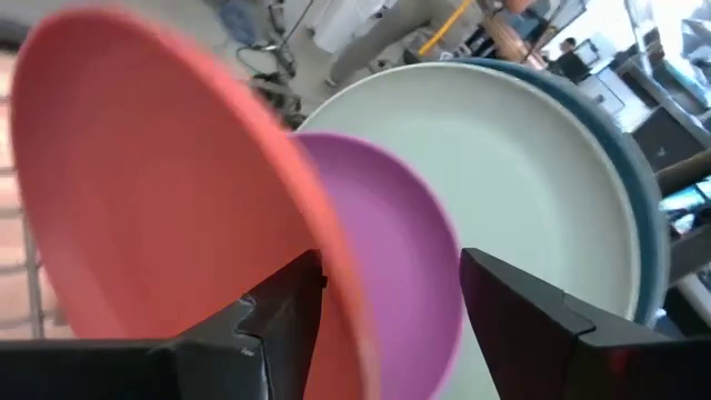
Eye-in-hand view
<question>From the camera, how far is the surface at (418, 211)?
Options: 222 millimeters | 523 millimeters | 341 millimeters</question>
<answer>222 millimeters</answer>
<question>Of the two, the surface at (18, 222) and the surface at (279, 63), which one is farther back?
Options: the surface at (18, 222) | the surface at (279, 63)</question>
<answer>the surface at (279, 63)</answer>
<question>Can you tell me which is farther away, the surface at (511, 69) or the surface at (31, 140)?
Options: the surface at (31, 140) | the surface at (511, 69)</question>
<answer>the surface at (511, 69)</answer>
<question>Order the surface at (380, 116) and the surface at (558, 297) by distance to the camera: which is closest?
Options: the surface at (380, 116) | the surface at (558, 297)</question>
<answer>the surface at (558, 297)</answer>
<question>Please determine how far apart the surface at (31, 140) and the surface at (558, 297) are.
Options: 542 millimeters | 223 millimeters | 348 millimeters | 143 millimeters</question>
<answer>223 millimeters</answer>
